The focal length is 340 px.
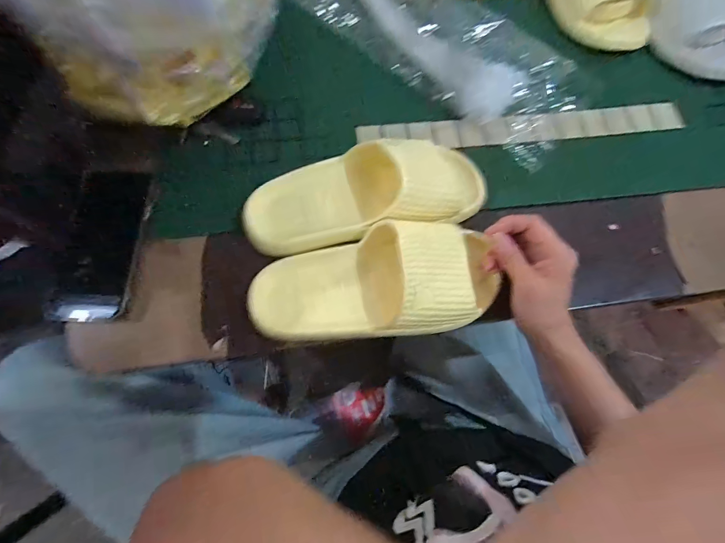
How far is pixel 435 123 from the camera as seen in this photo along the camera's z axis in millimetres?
413

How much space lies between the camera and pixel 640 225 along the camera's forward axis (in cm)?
37.5

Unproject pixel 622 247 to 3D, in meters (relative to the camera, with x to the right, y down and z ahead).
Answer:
(0.289, -0.026, 0.380)

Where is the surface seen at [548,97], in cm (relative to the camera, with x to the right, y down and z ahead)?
(22.0, -20.7, 40.5)

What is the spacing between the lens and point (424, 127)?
1.346 ft

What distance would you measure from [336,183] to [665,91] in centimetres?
46.3

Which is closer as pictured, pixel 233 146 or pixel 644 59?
pixel 233 146

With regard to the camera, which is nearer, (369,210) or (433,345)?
(369,210)

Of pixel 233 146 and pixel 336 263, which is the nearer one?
pixel 336 263

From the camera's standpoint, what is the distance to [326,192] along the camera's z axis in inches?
13.91

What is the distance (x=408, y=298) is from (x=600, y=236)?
262 mm

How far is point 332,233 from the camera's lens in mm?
333

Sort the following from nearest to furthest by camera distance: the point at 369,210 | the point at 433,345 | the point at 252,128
the point at 369,210 → the point at 252,128 → the point at 433,345

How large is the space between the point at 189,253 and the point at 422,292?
23.8 centimetres

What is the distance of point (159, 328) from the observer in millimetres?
332

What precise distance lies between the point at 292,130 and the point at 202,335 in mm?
249

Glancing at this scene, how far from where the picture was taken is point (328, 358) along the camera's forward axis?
74.6 cm

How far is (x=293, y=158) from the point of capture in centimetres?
39.6

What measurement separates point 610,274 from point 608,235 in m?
0.04

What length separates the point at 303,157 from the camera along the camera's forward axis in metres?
0.40

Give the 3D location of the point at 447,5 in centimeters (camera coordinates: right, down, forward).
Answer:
(11.7, -36.8, 47.3)

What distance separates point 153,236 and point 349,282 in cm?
20.4

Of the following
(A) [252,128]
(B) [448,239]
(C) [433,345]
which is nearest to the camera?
(B) [448,239]
